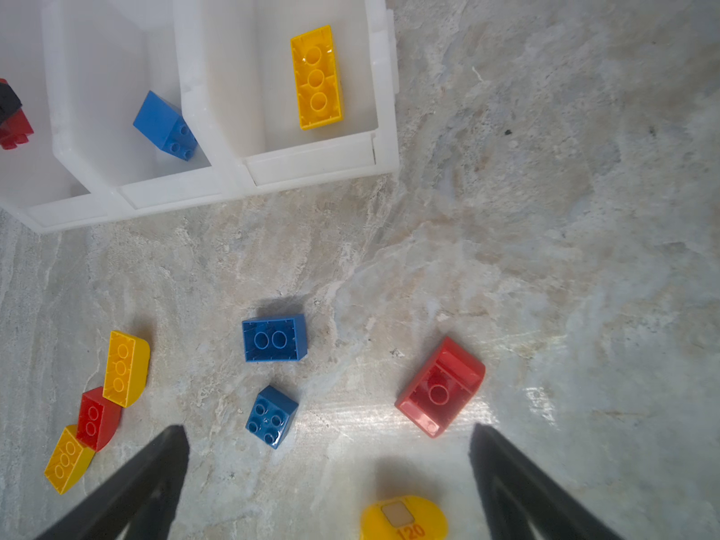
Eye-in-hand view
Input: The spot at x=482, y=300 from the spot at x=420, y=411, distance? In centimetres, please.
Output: 8.5 cm.
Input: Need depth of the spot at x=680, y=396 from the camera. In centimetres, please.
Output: 20.6 cm.
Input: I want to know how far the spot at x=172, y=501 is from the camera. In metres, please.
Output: 0.081 m.
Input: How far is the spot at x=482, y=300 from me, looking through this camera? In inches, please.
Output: 8.9 in.
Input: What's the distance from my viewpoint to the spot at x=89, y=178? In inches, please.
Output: 8.6 in.
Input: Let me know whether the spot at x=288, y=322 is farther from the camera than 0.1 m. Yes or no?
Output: Yes.
